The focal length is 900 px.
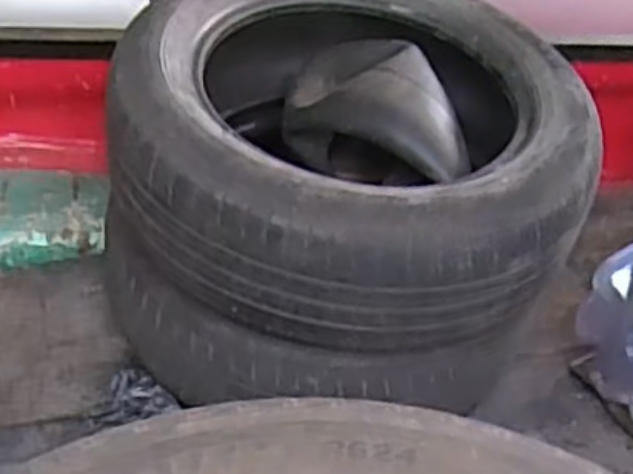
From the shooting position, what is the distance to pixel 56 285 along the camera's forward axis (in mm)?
1225

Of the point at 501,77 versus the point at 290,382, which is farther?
the point at 501,77

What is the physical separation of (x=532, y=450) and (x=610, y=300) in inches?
24.94

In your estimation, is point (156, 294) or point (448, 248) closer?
point (448, 248)

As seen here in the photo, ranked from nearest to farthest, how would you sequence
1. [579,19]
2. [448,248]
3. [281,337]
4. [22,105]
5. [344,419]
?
[344,419] < [448,248] < [281,337] < [22,105] < [579,19]

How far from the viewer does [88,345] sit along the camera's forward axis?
45.77 inches

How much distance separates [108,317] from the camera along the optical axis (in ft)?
3.895

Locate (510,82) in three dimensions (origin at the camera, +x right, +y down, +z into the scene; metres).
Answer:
(0.240, -0.192, 1.110)

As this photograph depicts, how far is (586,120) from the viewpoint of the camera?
3.310 ft

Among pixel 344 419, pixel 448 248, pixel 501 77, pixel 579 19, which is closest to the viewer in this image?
pixel 344 419

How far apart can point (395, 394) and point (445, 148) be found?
0.288 m

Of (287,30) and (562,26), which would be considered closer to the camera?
(287,30)

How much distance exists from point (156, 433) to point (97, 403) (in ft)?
2.023

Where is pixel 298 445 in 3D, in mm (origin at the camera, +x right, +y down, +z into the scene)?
(-10, 116, 498)

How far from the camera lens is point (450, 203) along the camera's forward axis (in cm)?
87.6

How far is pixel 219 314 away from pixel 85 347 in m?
0.286

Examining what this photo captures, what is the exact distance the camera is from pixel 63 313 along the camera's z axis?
1.195 meters

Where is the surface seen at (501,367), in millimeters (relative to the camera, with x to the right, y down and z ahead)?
(232, 163, 1121)

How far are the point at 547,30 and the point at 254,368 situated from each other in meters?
1.093

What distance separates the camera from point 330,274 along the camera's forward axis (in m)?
0.861

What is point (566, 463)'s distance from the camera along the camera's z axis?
0.508 m

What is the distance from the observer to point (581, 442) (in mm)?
1106

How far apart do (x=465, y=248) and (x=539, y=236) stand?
3.80 inches
